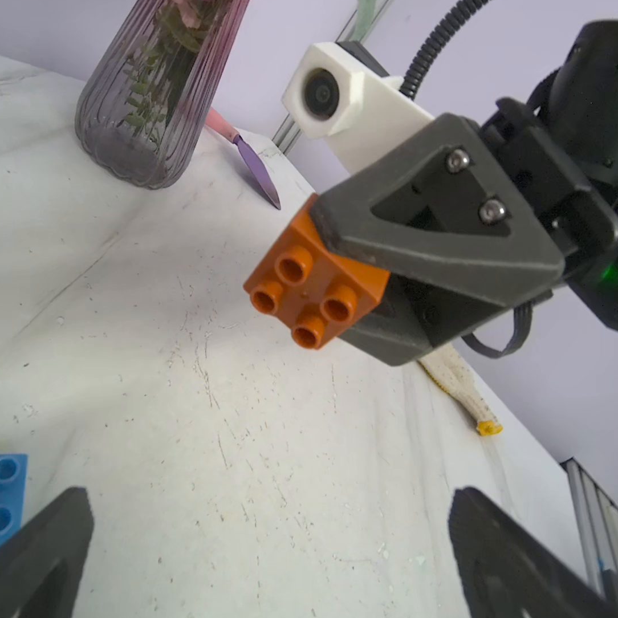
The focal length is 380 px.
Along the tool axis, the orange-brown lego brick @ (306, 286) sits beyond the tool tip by 0.038 m.
